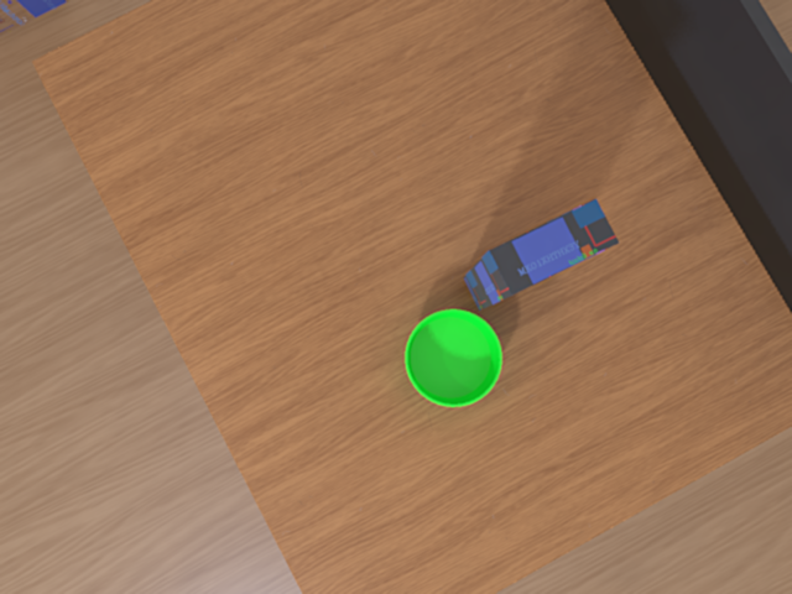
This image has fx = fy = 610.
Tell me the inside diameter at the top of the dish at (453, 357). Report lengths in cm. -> 11.8
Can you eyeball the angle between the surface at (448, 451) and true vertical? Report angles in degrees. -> 90
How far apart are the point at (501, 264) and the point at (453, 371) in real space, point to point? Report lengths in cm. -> 25.8
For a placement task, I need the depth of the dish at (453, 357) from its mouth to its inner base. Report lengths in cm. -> 4.4
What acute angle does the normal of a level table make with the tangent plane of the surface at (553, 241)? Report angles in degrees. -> 90
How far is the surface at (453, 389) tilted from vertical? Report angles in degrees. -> 90
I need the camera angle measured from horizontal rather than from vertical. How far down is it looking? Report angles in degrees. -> 85
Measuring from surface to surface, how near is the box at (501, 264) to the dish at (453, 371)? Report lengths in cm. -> 1.3
